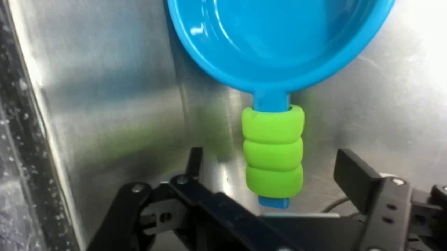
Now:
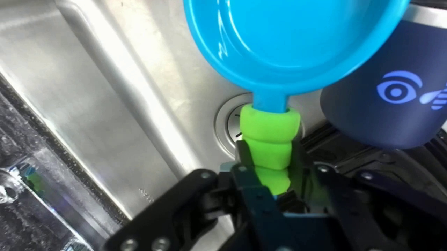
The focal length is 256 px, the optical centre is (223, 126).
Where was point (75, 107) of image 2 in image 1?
[109, 125]
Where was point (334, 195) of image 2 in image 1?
on the gripper
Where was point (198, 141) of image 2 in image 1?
hidden
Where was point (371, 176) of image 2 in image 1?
on the gripper
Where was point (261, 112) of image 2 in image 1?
moved
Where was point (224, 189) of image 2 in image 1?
on the gripper
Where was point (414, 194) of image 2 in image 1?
on the gripper
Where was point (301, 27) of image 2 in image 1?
out of view
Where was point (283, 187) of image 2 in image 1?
moved
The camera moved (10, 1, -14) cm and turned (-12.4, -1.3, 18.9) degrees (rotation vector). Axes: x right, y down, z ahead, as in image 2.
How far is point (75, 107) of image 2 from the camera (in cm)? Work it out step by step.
In image 1: (109, 125)
Lens distortion: small
Without the rotation = (109, 125) rotated by (12.4, 1.3, -18.9) degrees = (112, 107)
Parallax in x = 112 - 75 = 37 px
Pixels from centre = 112 - 223 = -111 px
Depth = (focal length × move right - pixels from centre × move ahead) / parallax = (256 × 10 - (-111) × (-14)) / 37 = (2560 - 1554) / 37 = 1006 / 37 = 27.2 cm
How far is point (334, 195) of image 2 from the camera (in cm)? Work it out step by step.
In image 1: it moves with the camera, so can't triangulate
Estimated depth ≈ 9.8 cm
